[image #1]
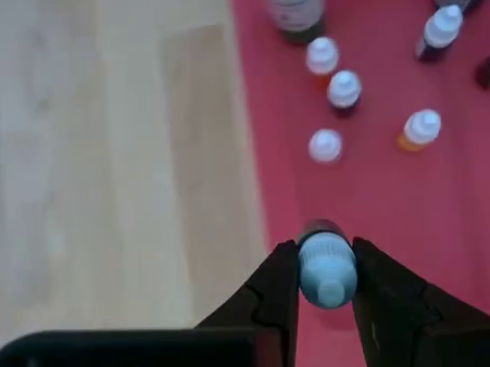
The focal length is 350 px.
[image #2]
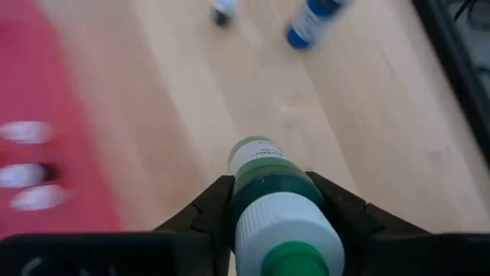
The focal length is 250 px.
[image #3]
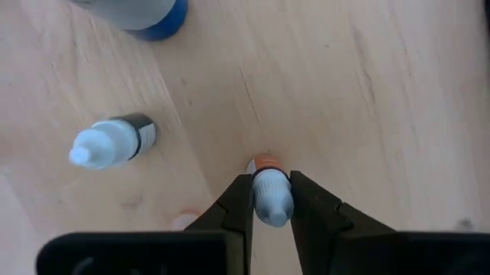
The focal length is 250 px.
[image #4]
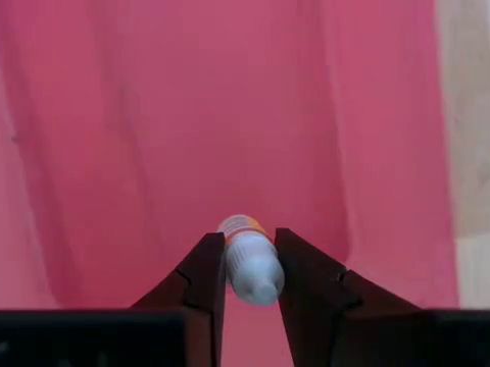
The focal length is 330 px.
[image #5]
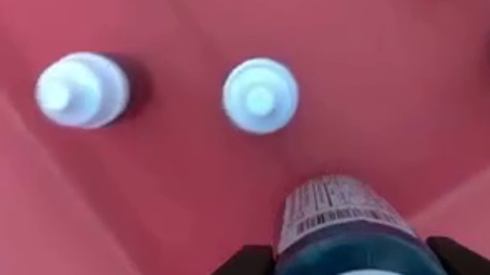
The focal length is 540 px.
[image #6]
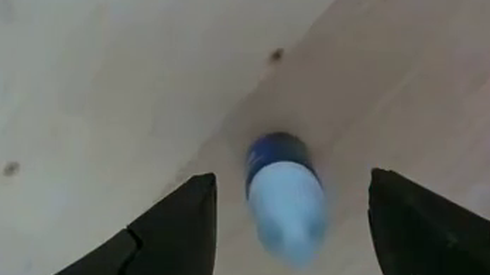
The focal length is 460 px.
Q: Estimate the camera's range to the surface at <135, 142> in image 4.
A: approx. 0.168 metres
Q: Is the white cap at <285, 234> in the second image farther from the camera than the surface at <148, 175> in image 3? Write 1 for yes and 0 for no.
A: 0
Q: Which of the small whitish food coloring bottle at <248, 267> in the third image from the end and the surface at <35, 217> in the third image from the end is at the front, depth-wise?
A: the small whitish food coloring bottle at <248, 267> in the third image from the end
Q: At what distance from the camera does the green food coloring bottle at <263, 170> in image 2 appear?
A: approx. 0.087 metres
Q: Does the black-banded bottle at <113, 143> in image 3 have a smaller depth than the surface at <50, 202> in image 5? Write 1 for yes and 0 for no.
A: 1
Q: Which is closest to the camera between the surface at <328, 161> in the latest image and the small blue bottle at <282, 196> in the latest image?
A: the small blue bottle at <282, 196> in the latest image
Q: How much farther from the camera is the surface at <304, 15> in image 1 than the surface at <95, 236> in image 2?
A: 0.164 metres
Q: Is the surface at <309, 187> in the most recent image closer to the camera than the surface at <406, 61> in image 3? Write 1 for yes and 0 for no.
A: 1
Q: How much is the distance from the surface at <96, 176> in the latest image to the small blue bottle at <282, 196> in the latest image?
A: approx. 0.062 metres
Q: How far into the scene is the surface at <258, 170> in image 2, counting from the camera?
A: approx. 0.088 metres
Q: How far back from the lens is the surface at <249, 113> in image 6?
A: approx. 0.127 metres
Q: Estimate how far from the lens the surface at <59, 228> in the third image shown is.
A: approx. 0.135 metres
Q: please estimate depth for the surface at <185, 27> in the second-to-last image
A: approx. 0.162 metres
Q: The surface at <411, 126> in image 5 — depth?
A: approx. 0.164 metres
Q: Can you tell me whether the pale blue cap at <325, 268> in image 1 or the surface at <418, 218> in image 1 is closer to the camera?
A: the pale blue cap at <325, 268> in image 1
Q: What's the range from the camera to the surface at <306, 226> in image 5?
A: approx. 0.099 metres
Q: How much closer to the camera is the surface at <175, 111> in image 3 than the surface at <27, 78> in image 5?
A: 0.037 metres
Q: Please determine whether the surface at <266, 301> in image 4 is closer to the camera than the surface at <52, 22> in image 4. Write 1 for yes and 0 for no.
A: 1
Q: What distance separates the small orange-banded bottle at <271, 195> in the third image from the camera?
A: approx. 0.087 metres
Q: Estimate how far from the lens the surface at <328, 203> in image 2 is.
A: approx. 0.080 metres
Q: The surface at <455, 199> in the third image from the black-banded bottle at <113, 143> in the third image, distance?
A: approx. 0.187 metres
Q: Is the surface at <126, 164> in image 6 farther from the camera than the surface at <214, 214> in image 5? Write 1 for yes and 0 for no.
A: 0
